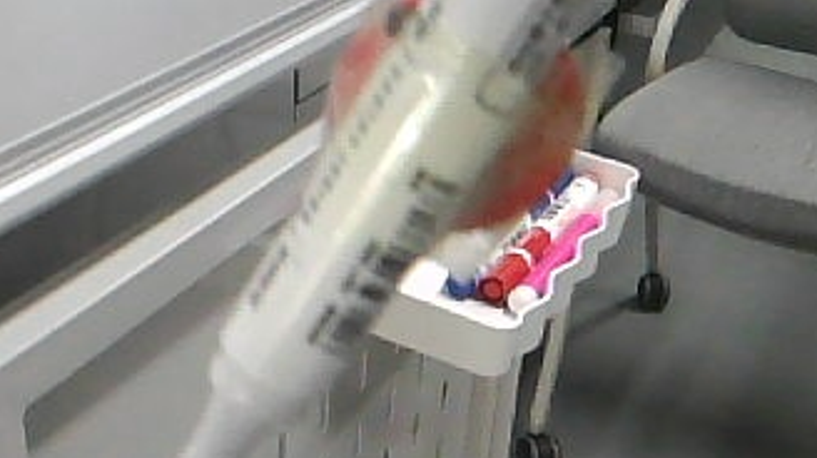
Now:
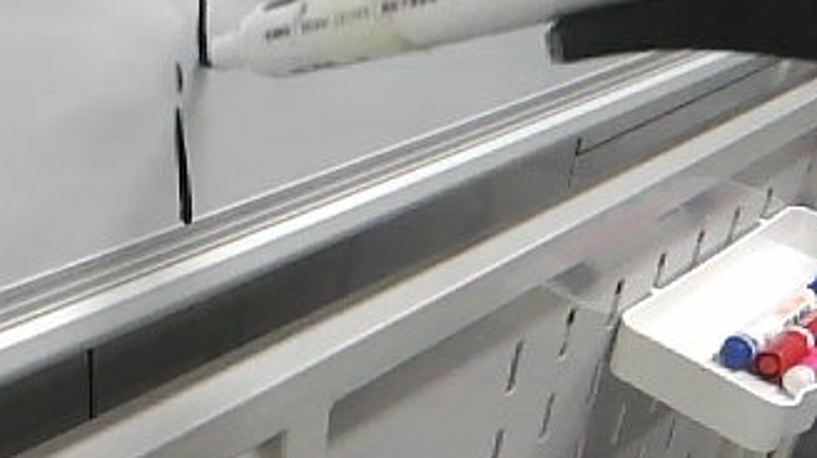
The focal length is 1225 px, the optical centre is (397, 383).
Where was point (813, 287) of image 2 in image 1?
[527, 207]
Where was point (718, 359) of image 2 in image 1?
[444, 292]
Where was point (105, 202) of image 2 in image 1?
out of view
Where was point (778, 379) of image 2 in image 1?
[503, 302]
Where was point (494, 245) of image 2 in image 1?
[183, 214]
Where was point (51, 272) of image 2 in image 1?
out of view
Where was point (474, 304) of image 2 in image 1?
[171, 279]
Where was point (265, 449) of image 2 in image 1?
out of view
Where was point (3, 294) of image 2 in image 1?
out of view
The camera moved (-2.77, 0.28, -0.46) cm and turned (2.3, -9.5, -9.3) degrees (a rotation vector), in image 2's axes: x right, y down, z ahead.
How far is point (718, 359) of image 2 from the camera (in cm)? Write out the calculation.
Same point in image 1: (444, 292)
Lens distortion: small
Without the rotation = (444, 292) rotated by (-2.3, 9.5, 9.3) degrees = (660, 365)
Shift in x = 660 - 718 = -58 px
Pixels from centre = 660 - 397 = 263 px
Depth = (focal length * move right - pixels from centre * move ahead) / shift = (1225 * (-2.77) - 263 * (-0.46)) / (-58) = (-3393.25 - (-120.98)) / (-58) = -3272.27 / (-58) = 56.4 cm
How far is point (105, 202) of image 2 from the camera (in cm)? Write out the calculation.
Same point in image 1: out of view, so can't triangulate
Estimated depth ~ 26.3 cm
